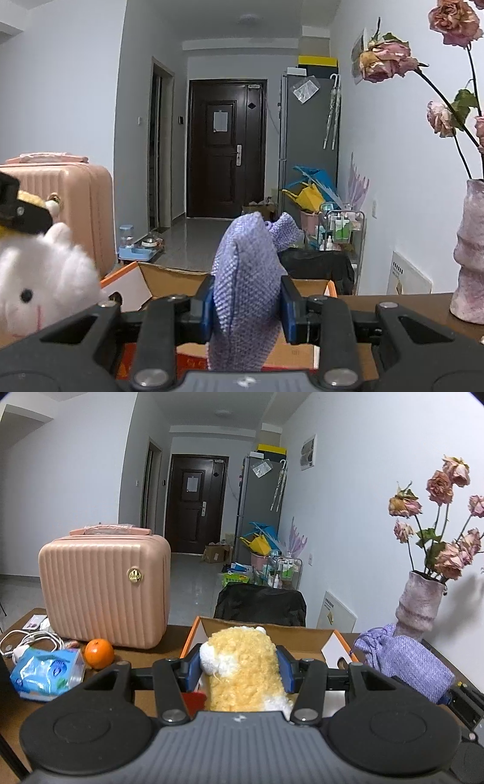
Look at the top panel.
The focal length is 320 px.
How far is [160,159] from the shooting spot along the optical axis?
405.0cm

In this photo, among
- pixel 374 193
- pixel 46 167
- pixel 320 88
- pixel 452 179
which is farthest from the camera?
pixel 320 88

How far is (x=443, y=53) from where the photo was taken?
0.92m

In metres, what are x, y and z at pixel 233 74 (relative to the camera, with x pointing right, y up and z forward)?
(-0.123, 1.860, 4.673)

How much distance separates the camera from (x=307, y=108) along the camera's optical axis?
9.696ft

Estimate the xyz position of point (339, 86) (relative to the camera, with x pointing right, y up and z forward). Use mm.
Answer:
(926, 1059, 2868)

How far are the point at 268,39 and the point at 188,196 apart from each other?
2.69 m

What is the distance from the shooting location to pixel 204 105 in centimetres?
481.3

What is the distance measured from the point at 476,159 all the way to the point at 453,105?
0.56m

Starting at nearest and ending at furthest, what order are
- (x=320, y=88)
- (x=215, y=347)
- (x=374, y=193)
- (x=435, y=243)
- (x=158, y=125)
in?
1. (x=215, y=347)
2. (x=435, y=243)
3. (x=374, y=193)
4. (x=320, y=88)
5. (x=158, y=125)

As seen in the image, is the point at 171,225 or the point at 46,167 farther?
the point at 171,225

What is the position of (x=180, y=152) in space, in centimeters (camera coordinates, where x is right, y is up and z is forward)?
(-89.0, 63.3, 463.2)

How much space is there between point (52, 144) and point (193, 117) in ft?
8.16

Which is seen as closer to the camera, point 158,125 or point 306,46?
point 306,46

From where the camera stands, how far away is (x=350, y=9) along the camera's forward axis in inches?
89.55

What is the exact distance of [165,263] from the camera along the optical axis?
2.96 meters

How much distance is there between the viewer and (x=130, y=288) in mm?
493

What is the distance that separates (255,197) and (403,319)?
4.84 m

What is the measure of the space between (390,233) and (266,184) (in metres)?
3.41

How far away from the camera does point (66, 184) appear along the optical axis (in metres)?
0.47

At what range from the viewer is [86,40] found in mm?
2577

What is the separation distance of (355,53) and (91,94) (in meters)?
2.28

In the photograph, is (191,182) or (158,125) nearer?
(158,125)
